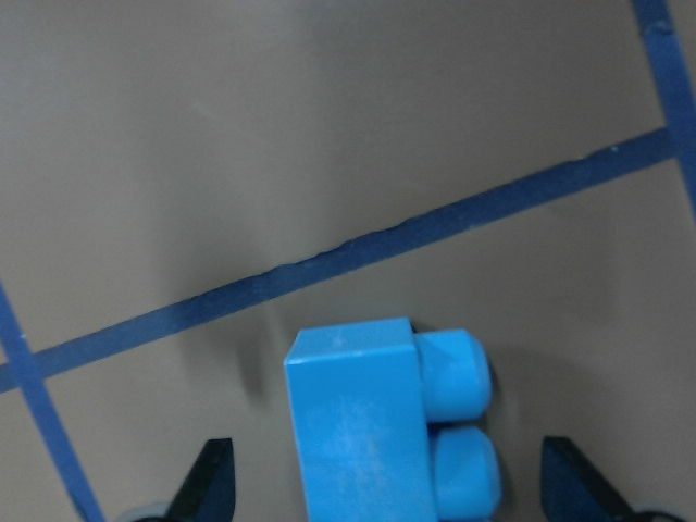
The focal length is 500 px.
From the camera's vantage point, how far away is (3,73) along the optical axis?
6.49 inches

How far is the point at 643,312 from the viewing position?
161 mm

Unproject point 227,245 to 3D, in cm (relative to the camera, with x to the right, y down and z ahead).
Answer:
(-4.1, -0.6, 16.9)

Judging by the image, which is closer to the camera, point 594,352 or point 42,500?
point 594,352

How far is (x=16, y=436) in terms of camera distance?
187 millimetres

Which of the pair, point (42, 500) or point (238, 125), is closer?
point (238, 125)

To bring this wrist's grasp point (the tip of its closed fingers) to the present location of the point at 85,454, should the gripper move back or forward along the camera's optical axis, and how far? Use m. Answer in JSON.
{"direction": "forward", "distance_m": 0.025}

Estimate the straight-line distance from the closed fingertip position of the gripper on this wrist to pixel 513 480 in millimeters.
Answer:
49

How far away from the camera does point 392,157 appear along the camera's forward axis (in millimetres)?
161

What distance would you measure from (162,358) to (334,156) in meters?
0.093

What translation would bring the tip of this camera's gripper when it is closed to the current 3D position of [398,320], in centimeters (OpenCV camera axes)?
(0.3, -3.9, 0.1)

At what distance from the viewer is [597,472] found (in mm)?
122

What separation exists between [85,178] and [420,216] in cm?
11.3

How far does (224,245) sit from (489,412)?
10.6 centimetres

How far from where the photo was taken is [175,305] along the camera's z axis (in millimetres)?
174

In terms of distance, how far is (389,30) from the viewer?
0.509 ft

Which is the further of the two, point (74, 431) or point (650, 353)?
point (74, 431)

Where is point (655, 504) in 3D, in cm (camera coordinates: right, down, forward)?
(10.4, 8.2, 17.1)

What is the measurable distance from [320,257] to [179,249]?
0.157ft

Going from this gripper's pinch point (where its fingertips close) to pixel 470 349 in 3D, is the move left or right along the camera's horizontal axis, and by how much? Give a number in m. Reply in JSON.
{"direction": "right", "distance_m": 0.021}

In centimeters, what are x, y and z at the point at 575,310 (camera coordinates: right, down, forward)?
(7.3, 1.5, 16.3)

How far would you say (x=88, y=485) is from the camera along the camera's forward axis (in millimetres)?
188

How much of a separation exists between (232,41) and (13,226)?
9.8cm

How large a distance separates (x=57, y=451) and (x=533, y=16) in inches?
8.71

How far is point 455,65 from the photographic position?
155 millimetres
